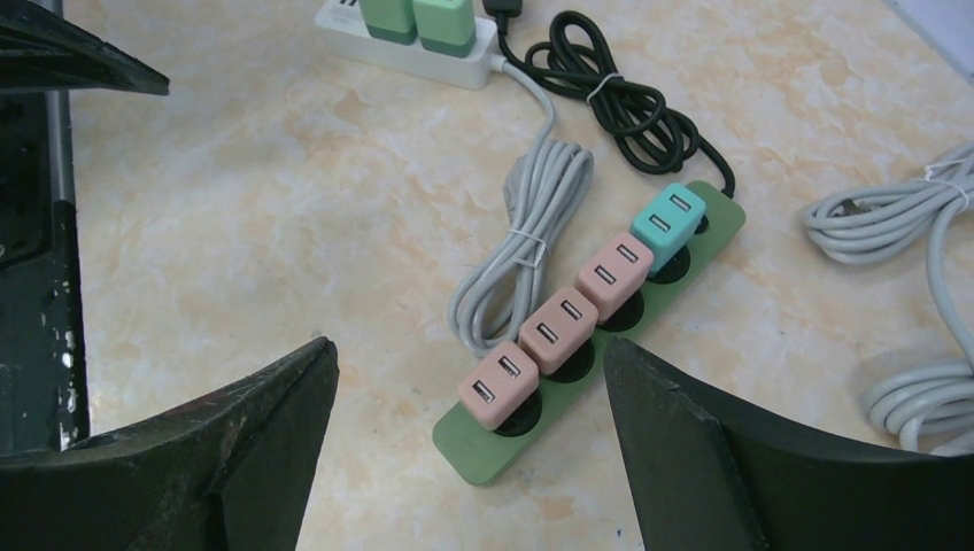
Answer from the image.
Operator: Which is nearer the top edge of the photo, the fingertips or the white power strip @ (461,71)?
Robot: the white power strip @ (461,71)
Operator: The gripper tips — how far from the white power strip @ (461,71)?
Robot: roughly 12.6 in
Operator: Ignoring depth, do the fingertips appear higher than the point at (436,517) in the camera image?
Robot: yes
